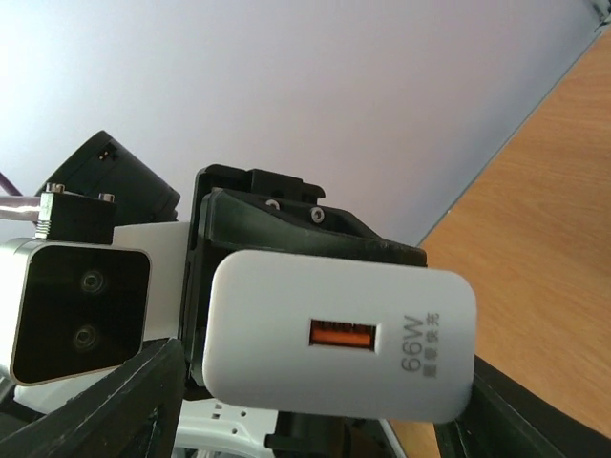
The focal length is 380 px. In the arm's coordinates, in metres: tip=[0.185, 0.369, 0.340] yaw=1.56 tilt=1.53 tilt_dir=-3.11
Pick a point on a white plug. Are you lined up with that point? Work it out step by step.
White plug: at (312, 334)
Spot straight below the gripper: below the image
Error right in the image ≈ 0.019 m
Error up in the image ≈ -0.016 m (measured in the arm's xy plane; from this camera angle, the point appears above the landing spot)
Image right, in the arm's axes = (cos(yaw), sin(yaw)) = (cos(1.56), sin(1.56)) = (0.011, 1.000)
Image up, in the arm's axes = (-sin(yaw), cos(yaw)) = (-1.000, 0.011)
Move = error right × image right + error up × image up = 0.019 × (0.011, 1.000) + (-0.016) × (-1.000, 0.011) = (0.016, 0.019) m
Target = tip + move = (0.185, 0.369) + (0.016, 0.019) = (0.201, 0.388) m
Length of the move = √(0.016² + 0.019²) = 0.025 m
Lined up (within 0.02 m)? 0.025 ≥ 0.02, so no
